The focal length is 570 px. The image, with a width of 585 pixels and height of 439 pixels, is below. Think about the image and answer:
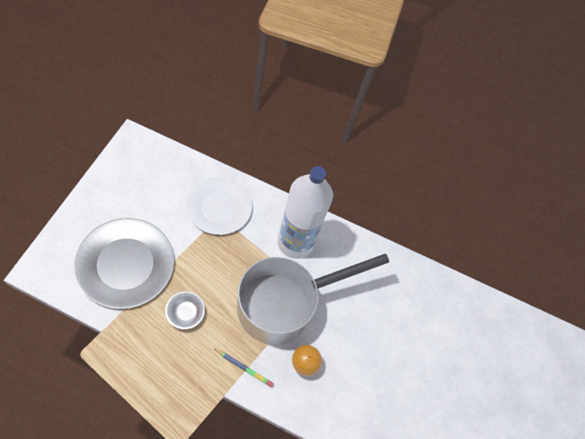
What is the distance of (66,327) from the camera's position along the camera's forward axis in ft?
5.924

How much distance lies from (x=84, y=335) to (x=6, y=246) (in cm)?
42.8

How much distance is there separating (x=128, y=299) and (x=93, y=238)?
0.172 meters

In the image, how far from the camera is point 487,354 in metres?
1.308

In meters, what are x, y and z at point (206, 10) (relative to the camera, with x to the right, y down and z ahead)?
(-0.382, -0.931, 2.526)

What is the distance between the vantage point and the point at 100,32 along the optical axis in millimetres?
2389

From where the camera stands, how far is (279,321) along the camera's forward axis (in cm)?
127.0

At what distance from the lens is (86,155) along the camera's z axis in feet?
6.911

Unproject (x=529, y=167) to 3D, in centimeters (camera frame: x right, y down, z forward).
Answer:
(94.4, -20.7, 235.3)

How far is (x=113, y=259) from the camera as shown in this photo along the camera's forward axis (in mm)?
1283

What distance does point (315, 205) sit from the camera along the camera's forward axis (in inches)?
44.82

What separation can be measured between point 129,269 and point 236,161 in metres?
0.978

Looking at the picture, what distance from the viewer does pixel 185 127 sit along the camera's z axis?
2223 mm

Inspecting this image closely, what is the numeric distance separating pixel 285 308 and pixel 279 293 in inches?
1.54

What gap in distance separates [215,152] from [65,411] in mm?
1048

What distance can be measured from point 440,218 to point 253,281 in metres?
1.102

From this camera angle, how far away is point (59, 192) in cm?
202.1

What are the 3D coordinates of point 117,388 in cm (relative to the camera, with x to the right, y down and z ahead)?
(-36.0, 35.0, 116.0)
